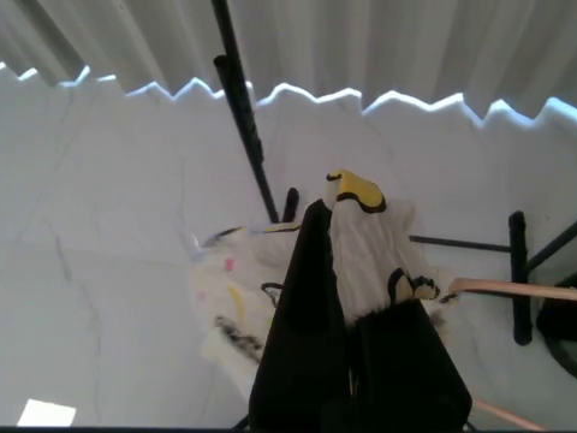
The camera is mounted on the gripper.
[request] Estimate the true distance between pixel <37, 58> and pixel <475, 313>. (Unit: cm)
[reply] 182.9 cm
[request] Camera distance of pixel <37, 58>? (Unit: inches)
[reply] 61.1 in
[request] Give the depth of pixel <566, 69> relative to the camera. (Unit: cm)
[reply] 117.6 cm
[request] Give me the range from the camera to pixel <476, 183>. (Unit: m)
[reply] 1.278 m
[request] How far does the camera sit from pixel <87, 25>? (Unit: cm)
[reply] 135.1 cm
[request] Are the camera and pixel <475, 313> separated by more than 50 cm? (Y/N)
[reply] Y
